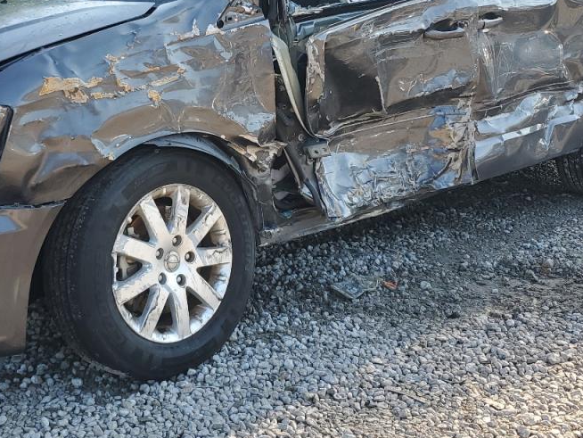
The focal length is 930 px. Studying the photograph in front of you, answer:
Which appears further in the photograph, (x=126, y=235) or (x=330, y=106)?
(x=330, y=106)

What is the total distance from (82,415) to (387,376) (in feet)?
3.49

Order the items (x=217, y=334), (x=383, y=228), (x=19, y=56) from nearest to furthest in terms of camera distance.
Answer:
(x=19, y=56) → (x=217, y=334) → (x=383, y=228)

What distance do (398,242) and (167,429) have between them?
2.06 meters

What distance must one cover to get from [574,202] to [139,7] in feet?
10.8

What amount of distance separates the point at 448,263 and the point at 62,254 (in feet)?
7.11

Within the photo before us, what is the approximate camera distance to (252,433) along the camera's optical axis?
9.63 feet

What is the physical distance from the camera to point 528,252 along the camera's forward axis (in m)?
4.66

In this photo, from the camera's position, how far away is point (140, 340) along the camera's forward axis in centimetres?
307

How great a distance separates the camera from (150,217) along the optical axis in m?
3.03

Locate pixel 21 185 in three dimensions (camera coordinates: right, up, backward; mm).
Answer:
(-798, 98, -2696)

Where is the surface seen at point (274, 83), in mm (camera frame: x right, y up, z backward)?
(-63, 491, -3354)

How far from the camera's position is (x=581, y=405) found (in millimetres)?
3187

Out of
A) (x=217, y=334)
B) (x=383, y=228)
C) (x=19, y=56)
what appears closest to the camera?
(x=19, y=56)

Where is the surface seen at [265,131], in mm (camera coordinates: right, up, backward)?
(-95, 314, -3333)

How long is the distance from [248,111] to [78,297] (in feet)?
2.93

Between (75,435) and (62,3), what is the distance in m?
1.51

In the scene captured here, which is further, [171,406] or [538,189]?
[538,189]

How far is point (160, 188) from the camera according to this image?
9.94 ft

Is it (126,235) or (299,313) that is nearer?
(126,235)

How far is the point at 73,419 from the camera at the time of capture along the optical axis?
9.76 feet

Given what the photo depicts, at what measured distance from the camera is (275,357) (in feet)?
11.3

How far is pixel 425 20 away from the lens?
392 centimetres
